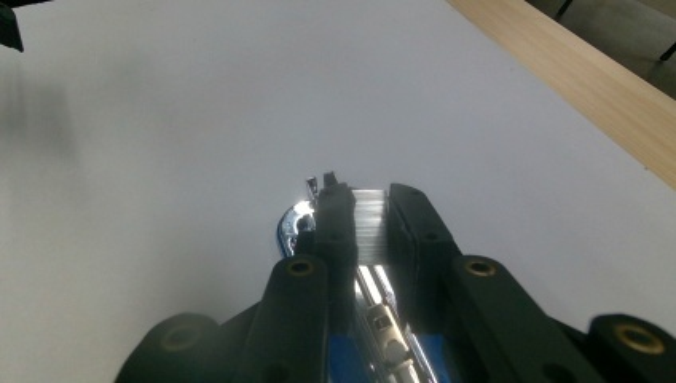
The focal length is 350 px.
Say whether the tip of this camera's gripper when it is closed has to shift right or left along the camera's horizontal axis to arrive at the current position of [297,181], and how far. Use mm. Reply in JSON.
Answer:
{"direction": "left", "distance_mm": 34}

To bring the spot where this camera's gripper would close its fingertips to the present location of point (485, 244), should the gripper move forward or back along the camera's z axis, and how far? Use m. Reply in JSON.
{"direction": "forward", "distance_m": 0.076}

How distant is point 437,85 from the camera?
260 mm

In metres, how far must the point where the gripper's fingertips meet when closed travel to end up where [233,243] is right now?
0.108

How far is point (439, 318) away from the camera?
7.6 cm

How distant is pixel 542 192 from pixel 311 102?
0.533 feet

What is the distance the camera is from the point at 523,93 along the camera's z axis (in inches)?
9.87

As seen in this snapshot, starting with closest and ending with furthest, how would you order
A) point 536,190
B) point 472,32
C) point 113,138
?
point 536,190 < point 113,138 < point 472,32

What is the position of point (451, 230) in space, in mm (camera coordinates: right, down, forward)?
(64, 22, 193)

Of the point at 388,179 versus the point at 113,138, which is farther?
the point at 113,138

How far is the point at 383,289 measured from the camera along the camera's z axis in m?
0.138

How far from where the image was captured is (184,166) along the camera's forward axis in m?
0.225

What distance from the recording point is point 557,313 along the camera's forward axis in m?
0.167

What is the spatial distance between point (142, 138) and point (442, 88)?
21.8cm

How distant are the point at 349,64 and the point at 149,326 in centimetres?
22.4

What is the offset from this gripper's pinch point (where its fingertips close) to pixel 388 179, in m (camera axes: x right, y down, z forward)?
(0.022, -0.014, 0.102)

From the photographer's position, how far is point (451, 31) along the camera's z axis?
0.296 meters

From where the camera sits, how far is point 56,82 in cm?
27.9

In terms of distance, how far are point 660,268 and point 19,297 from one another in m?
0.334

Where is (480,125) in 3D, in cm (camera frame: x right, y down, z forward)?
(9.8, -4.5, 23.6)

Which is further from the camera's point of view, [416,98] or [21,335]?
[416,98]

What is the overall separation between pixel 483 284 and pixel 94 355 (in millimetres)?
185

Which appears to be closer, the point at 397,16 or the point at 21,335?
the point at 21,335

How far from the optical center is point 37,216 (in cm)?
20.9

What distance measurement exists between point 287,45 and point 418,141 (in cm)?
14.6

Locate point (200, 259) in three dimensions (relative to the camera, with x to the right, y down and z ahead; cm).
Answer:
(-7.5, 3.7, 18.9)

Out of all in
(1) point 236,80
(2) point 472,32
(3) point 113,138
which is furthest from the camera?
(2) point 472,32
